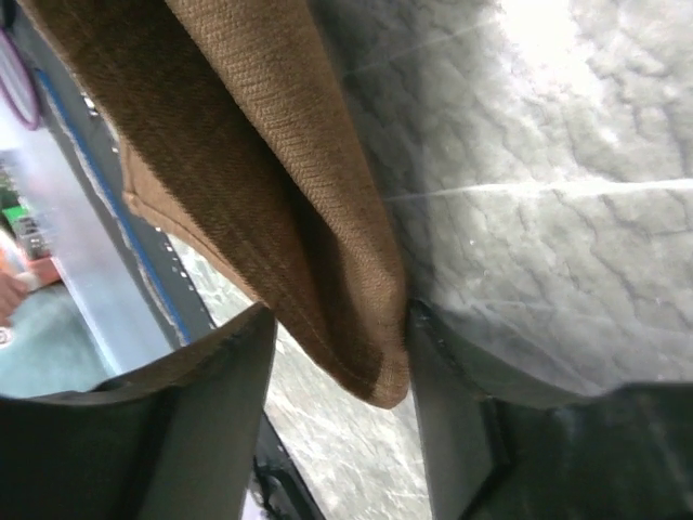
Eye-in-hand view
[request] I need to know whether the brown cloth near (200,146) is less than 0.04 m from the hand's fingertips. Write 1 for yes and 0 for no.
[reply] 0
